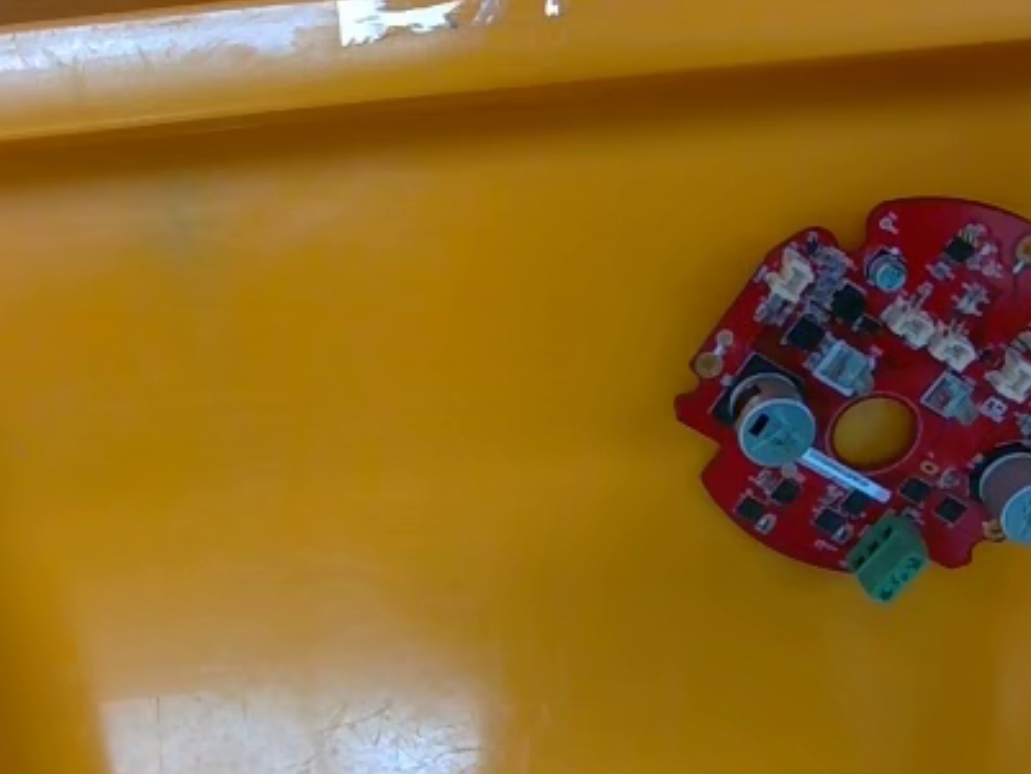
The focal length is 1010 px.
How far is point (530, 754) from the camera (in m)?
0.267
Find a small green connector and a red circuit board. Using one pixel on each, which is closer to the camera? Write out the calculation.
Small green connector: at (888, 559), depth ~ 24.0 cm
Red circuit board: at (991, 284), depth ~ 21.0 cm
Comparison: 21.0 < 24.0
Closer: red circuit board
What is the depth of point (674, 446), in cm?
23.5
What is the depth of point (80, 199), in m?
0.208
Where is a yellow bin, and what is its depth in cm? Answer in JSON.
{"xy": [299, 456], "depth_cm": 23.3}
